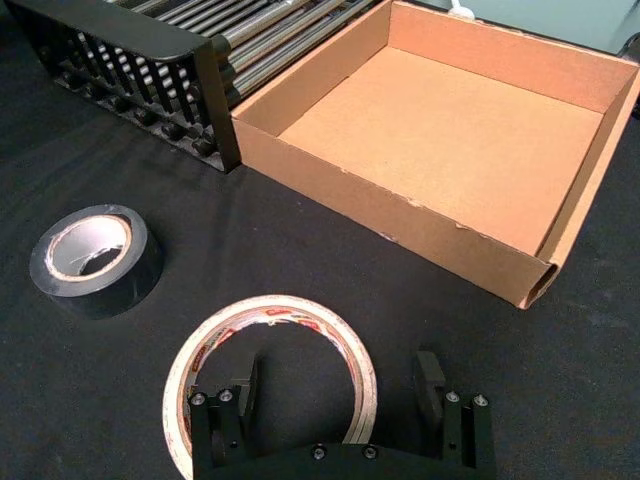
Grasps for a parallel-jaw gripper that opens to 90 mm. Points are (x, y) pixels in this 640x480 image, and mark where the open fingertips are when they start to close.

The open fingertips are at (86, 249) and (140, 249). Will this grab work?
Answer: No

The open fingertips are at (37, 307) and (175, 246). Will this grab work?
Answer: Yes

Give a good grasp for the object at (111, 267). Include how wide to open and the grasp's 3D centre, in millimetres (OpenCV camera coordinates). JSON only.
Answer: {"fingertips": [[35, 315], [168, 224]], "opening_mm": 81, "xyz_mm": [-120, 11, 218]}

